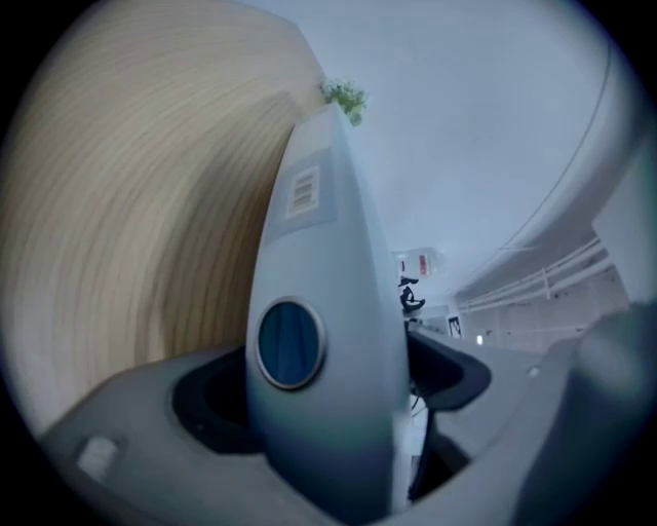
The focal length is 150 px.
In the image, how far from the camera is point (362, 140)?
20.93 inches

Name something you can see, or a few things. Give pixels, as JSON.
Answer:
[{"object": "case", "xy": [319, 256]}]
